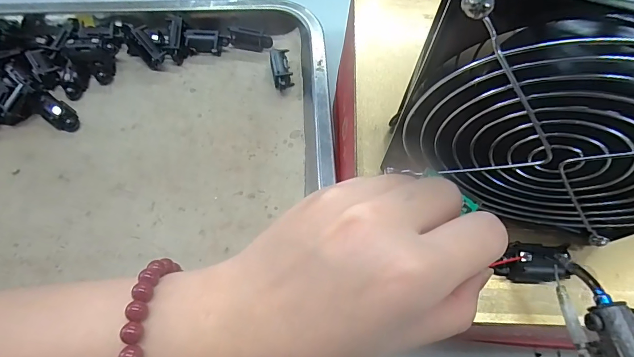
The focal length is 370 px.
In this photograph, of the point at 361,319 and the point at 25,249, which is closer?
the point at 361,319

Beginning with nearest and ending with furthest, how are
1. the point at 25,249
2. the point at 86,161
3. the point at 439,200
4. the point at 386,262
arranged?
the point at 386,262, the point at 439,200, the point at 25,249, the point at 86,161

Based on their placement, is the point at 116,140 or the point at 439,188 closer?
the point at 439,188

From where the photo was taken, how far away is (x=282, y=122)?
28.6cm

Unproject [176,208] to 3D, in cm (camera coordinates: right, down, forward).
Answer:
(-9.7, 2.1, 25.4)

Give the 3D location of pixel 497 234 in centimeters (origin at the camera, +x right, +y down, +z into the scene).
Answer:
(6.6, 2.0, 13.5)

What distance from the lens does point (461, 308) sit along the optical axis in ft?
0.49

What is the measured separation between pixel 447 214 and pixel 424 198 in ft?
0.04

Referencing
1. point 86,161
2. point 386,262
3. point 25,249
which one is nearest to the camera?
point 386,262

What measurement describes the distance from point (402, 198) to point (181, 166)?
185 mm

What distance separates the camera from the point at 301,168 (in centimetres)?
26.8

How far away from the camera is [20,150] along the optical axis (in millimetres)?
269

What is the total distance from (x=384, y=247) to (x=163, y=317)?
89 millimetres

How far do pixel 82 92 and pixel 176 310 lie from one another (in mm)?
228

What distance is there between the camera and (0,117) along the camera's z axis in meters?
0.27

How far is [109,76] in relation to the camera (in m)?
0.29

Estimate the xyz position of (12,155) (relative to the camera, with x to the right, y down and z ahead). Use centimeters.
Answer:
(-22.0, -1.7, 26.7)

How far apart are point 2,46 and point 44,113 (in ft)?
0.23

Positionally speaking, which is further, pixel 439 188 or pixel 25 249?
pixel 25 249

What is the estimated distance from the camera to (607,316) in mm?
135

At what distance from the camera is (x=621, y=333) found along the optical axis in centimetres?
13.1

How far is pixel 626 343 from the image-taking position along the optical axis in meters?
0.13

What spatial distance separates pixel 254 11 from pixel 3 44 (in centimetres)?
19.6
